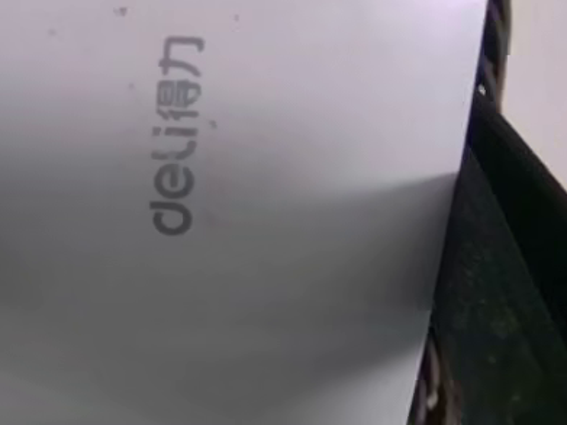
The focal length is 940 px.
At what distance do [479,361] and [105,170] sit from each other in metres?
0.040

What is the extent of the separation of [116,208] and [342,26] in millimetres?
29

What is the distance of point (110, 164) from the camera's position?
0.309 feet

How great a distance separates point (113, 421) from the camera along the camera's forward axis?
0.361 feet

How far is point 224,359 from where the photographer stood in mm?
107

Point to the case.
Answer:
(176, 28)

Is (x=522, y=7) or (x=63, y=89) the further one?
(x=522, y=7)

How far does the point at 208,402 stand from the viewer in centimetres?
11.0

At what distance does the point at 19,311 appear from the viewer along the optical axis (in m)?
0.101

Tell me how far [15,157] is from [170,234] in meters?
0.018

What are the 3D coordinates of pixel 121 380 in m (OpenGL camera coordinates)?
(-0.019, -0.019, -0.107)

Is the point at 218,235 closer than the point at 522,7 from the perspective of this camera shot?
Yes

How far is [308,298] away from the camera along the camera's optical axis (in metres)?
0.105

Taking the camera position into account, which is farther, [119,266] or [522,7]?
[522,7]

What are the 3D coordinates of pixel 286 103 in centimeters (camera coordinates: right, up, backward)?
(0.0, 1.1, -9.4)

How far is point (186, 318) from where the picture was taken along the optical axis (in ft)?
0.342

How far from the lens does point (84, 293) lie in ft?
0.332
